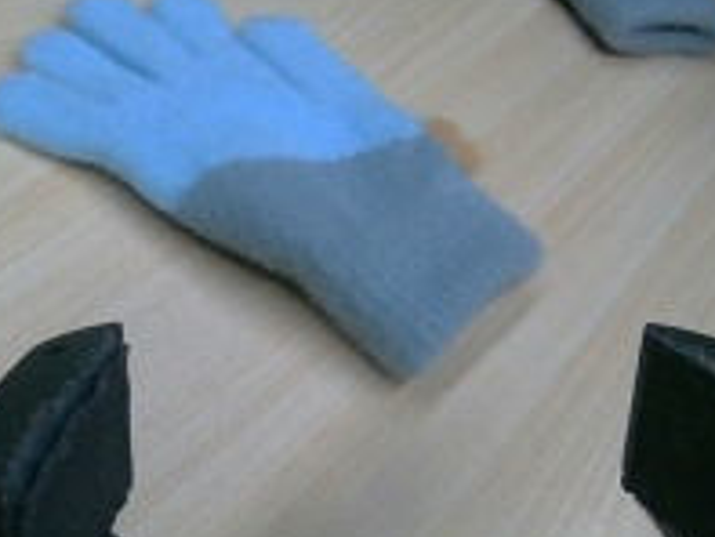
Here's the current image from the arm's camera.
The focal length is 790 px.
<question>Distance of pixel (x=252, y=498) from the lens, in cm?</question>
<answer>14.8</answer>
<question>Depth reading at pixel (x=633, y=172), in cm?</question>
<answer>24.4</answer>
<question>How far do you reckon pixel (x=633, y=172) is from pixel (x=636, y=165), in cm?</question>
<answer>0.4</answer>
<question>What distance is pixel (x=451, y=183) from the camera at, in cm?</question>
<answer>19.4</answer>
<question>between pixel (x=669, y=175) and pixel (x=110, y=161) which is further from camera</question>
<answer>pixel (x=669, y=175)</answer>
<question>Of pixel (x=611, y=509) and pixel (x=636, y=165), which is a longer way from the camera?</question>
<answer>pixel (x=636, y=165)</answer>
